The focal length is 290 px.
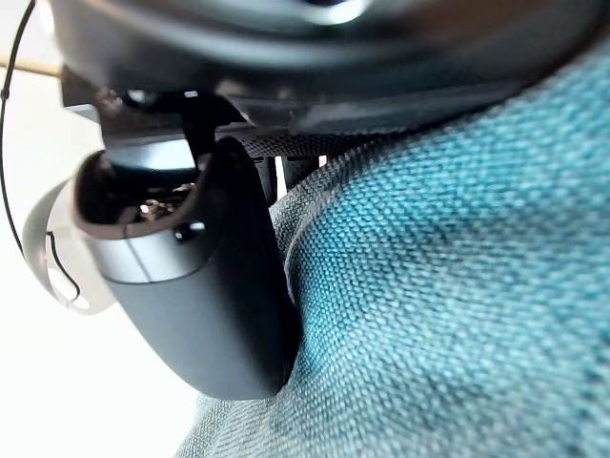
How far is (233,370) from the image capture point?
69mm

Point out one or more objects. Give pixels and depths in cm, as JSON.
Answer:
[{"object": "teal fabric", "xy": [457, 315], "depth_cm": 5.0}]

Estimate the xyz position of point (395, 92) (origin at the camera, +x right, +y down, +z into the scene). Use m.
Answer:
(0.015, -0.025, 0.051)

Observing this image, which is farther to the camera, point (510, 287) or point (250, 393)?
point (250, 393)

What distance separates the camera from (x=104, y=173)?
0.06 metres

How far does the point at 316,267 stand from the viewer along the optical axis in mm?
69

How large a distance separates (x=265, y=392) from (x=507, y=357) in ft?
0.18

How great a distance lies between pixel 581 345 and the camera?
3.9 centimetres

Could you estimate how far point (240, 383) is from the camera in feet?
0.23

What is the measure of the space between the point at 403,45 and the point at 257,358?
69 mm

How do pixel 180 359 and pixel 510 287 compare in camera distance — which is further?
pixel 180 359

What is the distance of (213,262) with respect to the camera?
5.5 centimetres

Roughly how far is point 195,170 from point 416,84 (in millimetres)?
44

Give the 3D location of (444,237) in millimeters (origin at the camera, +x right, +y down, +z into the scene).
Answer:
(25, 1, 54)

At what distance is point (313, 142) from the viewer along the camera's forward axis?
0.243 ft

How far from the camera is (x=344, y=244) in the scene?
0.215 ft

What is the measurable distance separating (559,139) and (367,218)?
35 mm
